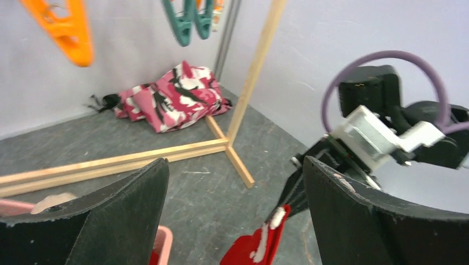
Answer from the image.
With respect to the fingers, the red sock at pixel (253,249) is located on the right.
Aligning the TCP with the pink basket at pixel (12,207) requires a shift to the left.
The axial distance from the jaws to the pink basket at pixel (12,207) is 5.8 centimetres.
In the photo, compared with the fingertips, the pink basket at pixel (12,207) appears lower.
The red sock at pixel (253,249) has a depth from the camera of 27.9 centimetres.
